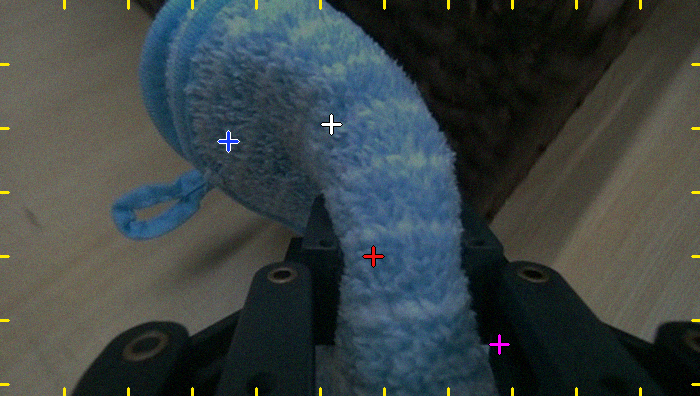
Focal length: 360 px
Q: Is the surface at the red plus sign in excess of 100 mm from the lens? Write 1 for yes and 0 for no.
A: 0
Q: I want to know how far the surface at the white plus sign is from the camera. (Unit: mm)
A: 75 mm.
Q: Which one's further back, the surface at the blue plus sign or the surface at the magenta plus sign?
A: The surface at the blue plus sign.
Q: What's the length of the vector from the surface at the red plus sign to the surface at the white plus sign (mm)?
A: 29 mm.
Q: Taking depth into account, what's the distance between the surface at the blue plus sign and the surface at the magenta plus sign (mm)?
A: 81 mm.
